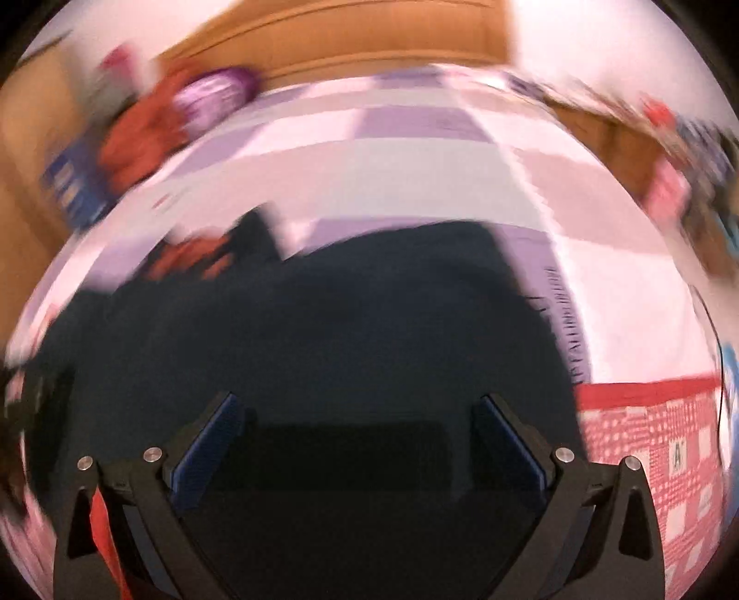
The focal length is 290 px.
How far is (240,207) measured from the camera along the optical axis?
42.9cm

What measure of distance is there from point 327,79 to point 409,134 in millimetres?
972

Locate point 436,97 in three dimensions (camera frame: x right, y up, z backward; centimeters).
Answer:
(24.6, 71.9, -73.0)

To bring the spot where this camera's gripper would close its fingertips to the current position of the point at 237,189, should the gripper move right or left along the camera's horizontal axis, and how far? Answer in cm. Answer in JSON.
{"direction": "left", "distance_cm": 24.8}

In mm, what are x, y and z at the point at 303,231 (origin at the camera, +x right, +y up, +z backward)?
(-79, 104, -356)

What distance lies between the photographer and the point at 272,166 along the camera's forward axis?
1.681 feet

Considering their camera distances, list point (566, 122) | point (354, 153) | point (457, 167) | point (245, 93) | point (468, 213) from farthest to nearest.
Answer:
point (245, 93)
point (566, 122)
point (354, 153)
point (457, 167)
point (468, 213)

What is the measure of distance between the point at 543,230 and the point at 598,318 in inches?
5.74

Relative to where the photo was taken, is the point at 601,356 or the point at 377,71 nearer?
the point at 601,356

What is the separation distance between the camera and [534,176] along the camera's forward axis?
0.402 meters

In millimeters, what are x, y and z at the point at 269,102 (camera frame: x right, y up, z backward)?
(-427, 934, -965)

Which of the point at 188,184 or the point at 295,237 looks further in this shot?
the point at 188,184

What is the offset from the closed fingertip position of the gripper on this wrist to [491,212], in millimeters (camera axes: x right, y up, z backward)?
(174, 171, -214)

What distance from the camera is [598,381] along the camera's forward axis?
0.194 meters

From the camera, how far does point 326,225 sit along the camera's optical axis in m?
0.357

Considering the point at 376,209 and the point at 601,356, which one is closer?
the point at 601,356

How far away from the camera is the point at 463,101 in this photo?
0.696 meters

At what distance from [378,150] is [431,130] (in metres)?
0.167

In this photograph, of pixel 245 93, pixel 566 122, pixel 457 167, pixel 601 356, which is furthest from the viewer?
pixel 245 93

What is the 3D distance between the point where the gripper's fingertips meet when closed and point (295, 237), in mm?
273

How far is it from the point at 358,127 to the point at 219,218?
409 mm

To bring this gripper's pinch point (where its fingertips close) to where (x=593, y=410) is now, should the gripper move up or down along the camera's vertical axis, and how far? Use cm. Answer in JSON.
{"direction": "down", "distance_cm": 5.5}

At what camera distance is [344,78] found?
1.038 meters

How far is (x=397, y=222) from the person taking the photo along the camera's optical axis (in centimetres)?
34.3

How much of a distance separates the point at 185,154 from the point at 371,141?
73.8 centimetres

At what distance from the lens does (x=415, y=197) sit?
37.4 cm

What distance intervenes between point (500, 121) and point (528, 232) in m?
0.518
